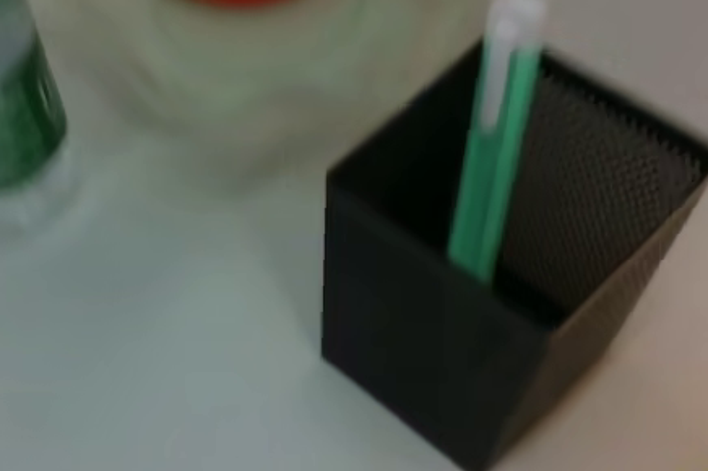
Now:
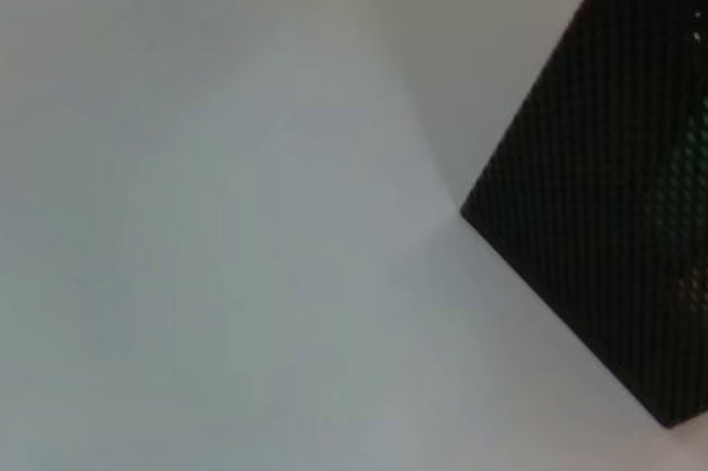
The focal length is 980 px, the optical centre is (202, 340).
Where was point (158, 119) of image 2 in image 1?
[115, 327]
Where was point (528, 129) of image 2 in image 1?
[331, 302]
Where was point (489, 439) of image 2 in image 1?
out of view
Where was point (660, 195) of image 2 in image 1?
[402, 332]
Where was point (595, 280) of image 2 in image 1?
[400, 390]
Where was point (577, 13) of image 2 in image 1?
[324, 238]
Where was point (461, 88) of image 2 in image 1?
[316, 276]
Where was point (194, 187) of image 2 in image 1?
[143, 368]
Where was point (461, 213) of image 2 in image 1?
[322, 356]
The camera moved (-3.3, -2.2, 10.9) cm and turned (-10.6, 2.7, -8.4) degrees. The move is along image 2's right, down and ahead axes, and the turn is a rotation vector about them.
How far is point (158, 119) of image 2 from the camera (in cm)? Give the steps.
Match in image 1: (115, 327)
Lens distortion: small
Without the rotation = (115, 327) rotated by (10.6, -2.7, 8.4) degrees = (82, 127)
Parallax in x = 82 - 158 = -76 px
Pixels from centre = 82 - 202 = -120 px
Depth = (focal length × move right - pixels from centre × move ahead) / parallax = (980 × (-3.3) - (-120) × 10.9) / (-76) = (-3234 - (-1308)) / (-76) = -1926 / (-76) = 25.3 cm
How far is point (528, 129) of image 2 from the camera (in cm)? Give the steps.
Match in image 1: (331, 302)
Lens distortion: small
Without the rotation = (331, 302) rotated by (10.6, -2.7, 8.4) degrees = (304, 135)
Parallax in x = 304 - 528 = -224 px
Pixels from centre = 304 - 202 = 102 px
Depth = (focal length × move right - pixels from centre × move ahead) / parallax = (980 × (-3.3) - 102 × 10.9) / (-224) = (-3234 - 1111.8) / (-224) = -4345.8 / (-224) = 19.4 cm
